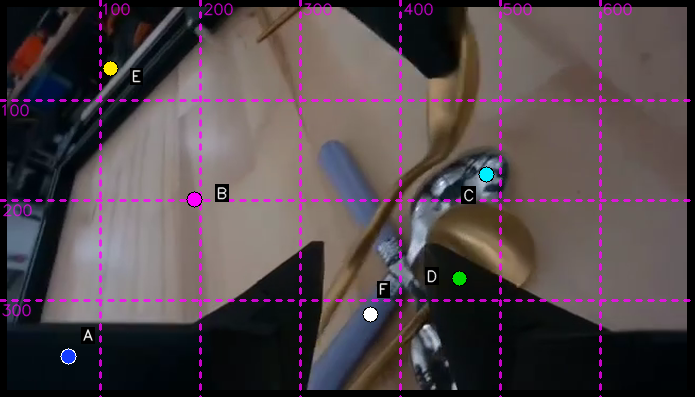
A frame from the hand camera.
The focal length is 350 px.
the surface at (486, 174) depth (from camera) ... 15 cm
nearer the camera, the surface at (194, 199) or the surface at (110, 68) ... The surface at (194, 199)
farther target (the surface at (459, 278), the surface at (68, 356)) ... The surface at (459, 278)
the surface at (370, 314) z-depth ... 16 cm
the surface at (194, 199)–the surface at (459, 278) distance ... 26 cm
